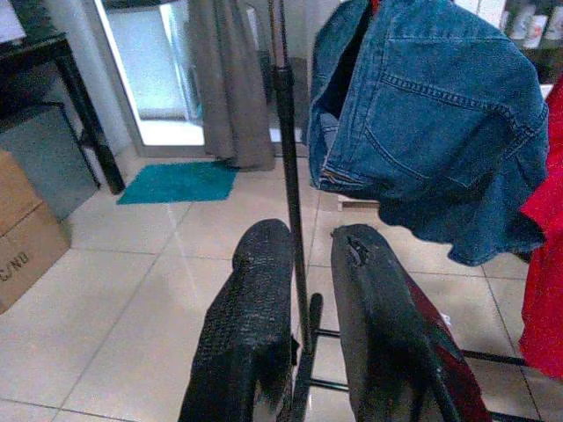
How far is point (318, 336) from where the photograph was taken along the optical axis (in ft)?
3.215

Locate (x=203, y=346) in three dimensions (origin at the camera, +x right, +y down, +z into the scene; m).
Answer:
(-0.014, 0.023, 0.061)

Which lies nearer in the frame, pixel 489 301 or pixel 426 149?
pixel 426 149

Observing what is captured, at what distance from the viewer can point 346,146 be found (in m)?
0.466

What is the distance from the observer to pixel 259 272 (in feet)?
0.232

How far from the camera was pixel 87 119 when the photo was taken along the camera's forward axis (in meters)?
1.479

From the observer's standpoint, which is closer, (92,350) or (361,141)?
(361,141)

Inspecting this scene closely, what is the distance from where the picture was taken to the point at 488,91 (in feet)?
1.210

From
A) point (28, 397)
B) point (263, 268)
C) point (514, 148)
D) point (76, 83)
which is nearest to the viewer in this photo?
point (263, 268)

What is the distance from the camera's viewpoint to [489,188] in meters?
0.410

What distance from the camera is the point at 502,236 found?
1.389ft

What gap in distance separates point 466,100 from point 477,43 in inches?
2.22

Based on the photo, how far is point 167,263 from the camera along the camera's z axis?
128.0 centimetres

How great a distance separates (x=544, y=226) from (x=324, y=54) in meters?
0.373

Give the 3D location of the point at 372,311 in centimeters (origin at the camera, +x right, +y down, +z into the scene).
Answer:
(1.6, 1.9, 6.7)

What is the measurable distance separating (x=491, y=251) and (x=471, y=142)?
0.437 ft

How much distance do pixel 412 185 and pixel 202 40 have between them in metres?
1.116

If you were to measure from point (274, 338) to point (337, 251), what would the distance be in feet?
0.122

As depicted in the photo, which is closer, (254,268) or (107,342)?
(254,268)

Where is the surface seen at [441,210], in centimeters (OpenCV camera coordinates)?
(23.8, -0.1, 54.6)

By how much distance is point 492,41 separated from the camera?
0.347 metres

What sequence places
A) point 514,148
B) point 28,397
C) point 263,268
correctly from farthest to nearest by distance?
point 28,397 → point 514,148 → point 263,268

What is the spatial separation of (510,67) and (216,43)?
1.159 metres
